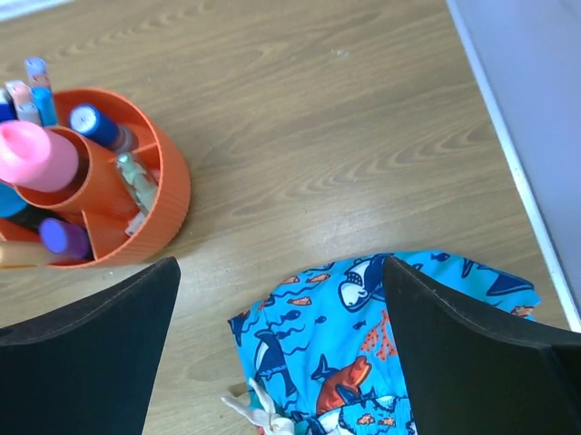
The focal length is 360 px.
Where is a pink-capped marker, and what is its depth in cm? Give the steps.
Position in the image: (36, 154)
Edge pixels: (39, 126), (39, 190)
Span in the image = 190 - 126 = 64 px
True span ≈ 4.3 cm
Depth = focal length · true span / span in the image = 360 · 4.3 / 64 = 24.2 cm
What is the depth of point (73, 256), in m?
0.255
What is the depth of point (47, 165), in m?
0.230
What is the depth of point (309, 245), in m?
0.360
